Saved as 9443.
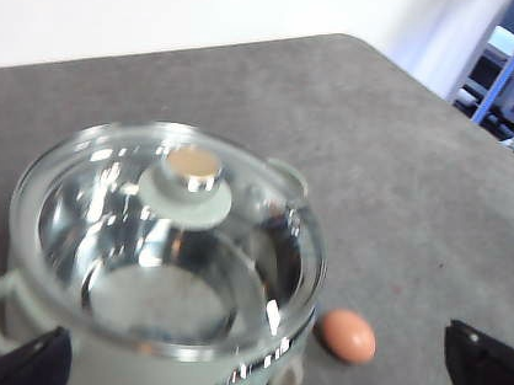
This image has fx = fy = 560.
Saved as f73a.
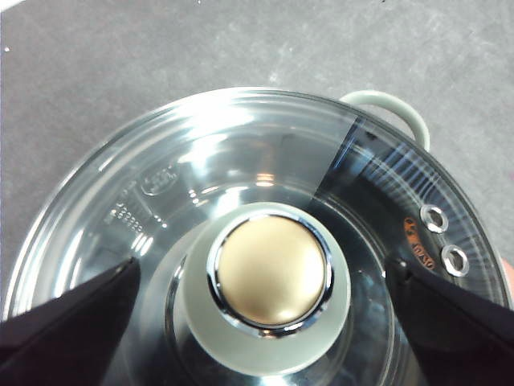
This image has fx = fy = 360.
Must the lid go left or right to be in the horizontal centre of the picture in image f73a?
left

